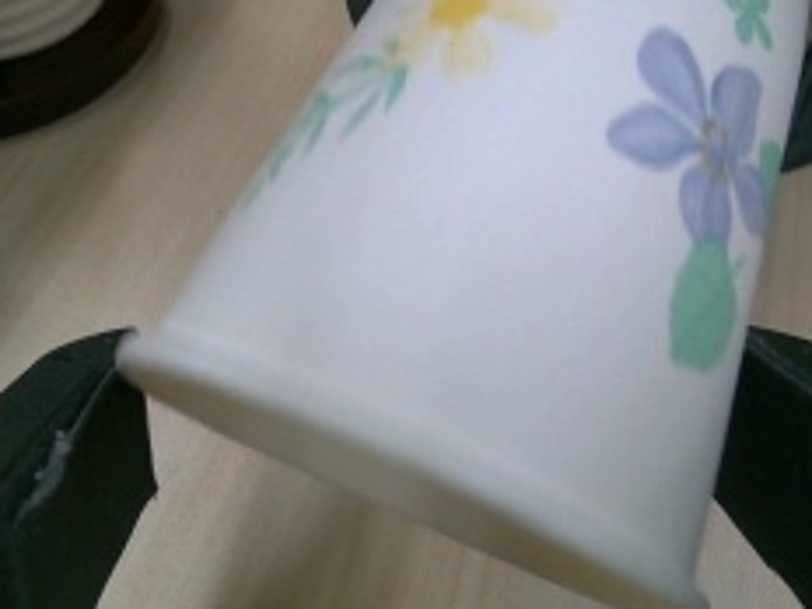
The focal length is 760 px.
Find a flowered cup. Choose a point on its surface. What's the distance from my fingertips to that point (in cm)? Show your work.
Where the fingertips would meet: pixel (422, 373), depth ~ 11.4 cm
Flowered cup: pixel (453, 327), depth ~ 6.3 cm
Forward = object depth - fingertip depth = 6.3 - 11.4 = -5.1 cm
Right of the fingertips ~ -0.2 cm
Down from the fingertips ~ -0.7 cm
Total distance = sqrt(forward**2 + right**2 + down**2) = sqrt((-5.1)**2 + (-0.2)**2 + (-0.7)**2) = 5.2 cm
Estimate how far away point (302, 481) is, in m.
0.153
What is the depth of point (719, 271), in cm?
6.4
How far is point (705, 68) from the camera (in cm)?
6.8
